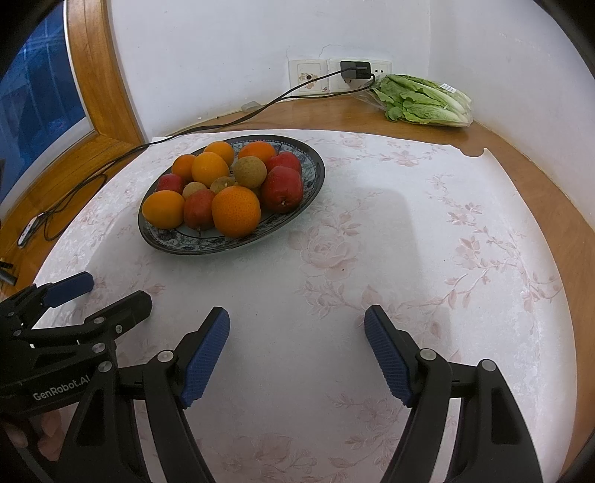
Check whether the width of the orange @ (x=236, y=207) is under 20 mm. no
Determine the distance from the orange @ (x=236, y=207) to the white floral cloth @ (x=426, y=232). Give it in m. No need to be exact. 0.14 m
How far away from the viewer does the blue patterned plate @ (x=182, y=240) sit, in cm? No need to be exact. 16 cm
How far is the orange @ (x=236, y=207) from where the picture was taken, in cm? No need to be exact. 14 cm
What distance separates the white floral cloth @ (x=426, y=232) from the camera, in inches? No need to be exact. 6 in
